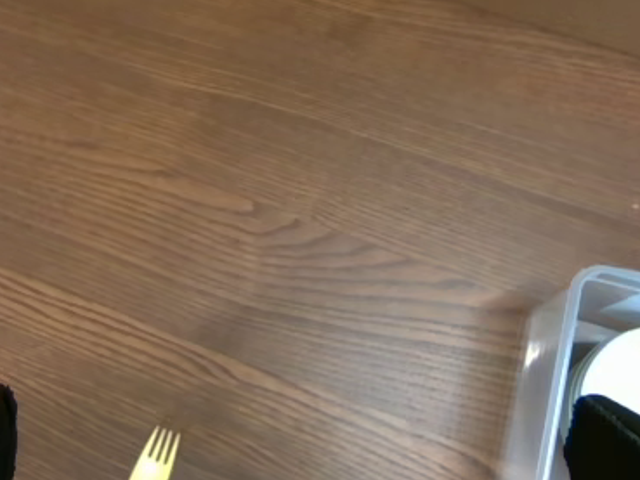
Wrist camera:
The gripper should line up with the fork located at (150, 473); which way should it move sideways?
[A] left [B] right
A
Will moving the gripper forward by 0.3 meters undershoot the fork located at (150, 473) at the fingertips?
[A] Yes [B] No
B
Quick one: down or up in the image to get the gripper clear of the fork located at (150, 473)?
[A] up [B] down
A
